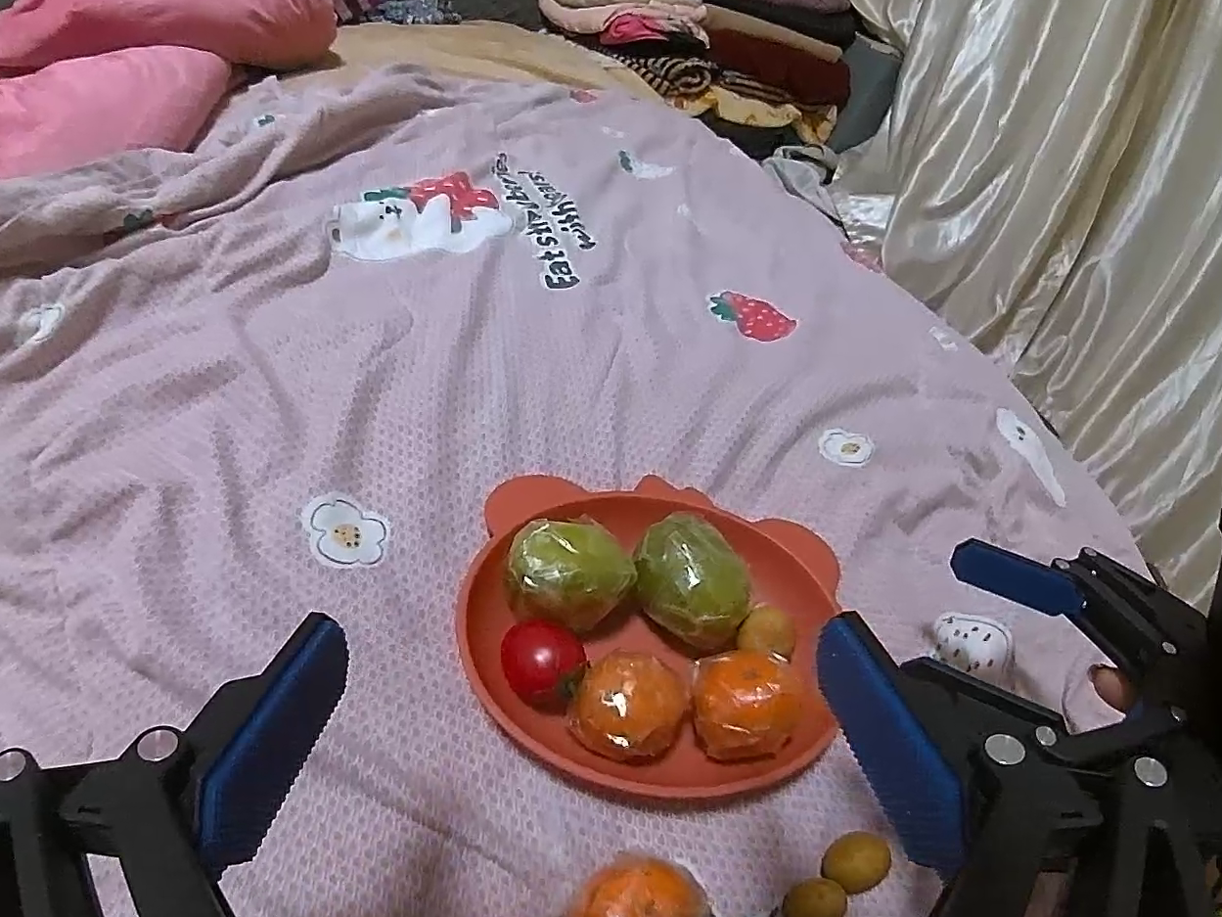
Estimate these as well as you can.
Q1. Could you tell me the width of the tomato at [543, 663]? [centimeters] Roughly is fine. Say it as you would aloud.
A1. Three centimetres.

Q2. Which is at less depth: the pink-grey bedspread at [287, 384] or the small yellow fruit at [768, 630]?
A2. The small yellow fruit.

Q3. What's the distance between the tomato at [543, 663] and the orange plate at [482, 648]? [centimeters] Roughly is fine. Say it as you would aloud.
A3. Two centimetres.

